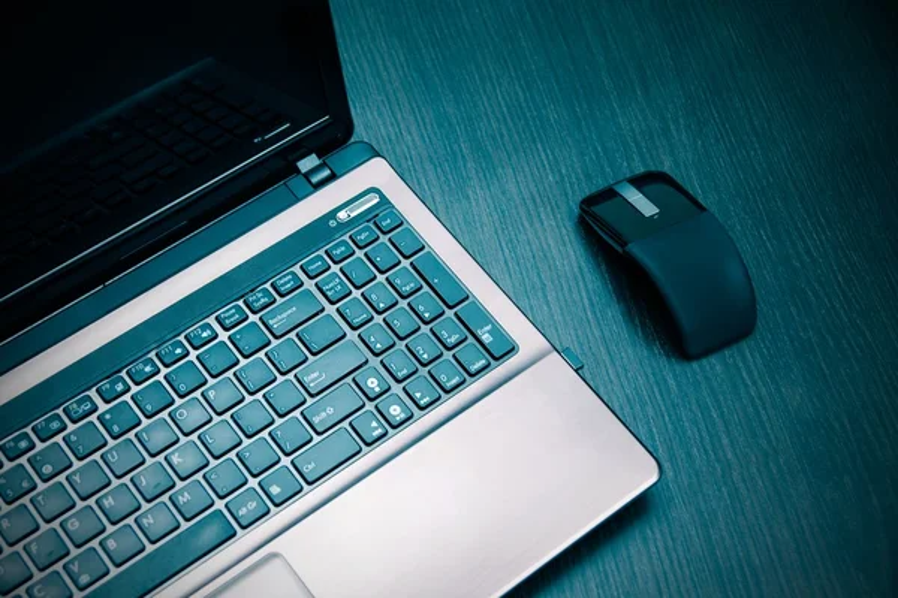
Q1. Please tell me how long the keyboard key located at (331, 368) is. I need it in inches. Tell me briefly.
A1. At full length, the keyboard key located at (331, 368) measures close to 1.3 inches.

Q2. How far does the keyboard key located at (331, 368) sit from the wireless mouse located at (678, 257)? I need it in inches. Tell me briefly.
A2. The wireless mouse located at (678, 257) and the keyboard key located at (331, 368) are 7.0 inches apart.

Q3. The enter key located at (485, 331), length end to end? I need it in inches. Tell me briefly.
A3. The actual length of the enter key located at (485, 331) is close to 1.2 inches.

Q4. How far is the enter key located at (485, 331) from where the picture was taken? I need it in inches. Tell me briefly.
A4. From the lens, the enter key located at (485, 331) is about 22.8 inches away.

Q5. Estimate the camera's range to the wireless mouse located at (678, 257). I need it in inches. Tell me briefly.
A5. The estimated depth of the wireless mouse located at (678, 257) from the camera is 23.1 inches.

